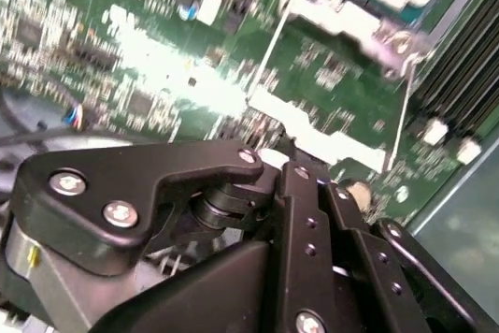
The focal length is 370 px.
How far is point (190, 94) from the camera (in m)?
0.184
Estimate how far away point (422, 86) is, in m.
0.176
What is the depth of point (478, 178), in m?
0.187
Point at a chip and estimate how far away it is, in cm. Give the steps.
Location: (29, 33)
Edges: (16, 31), (41, 36)
Apparent size = sqrt((41 - 16)^2 + (36 - 31)^2) = 25 px
True size: about 1.2 cm
Depth = focal length * true size / apparent size = 370 * 1.2 / 25 = 17.8 cm
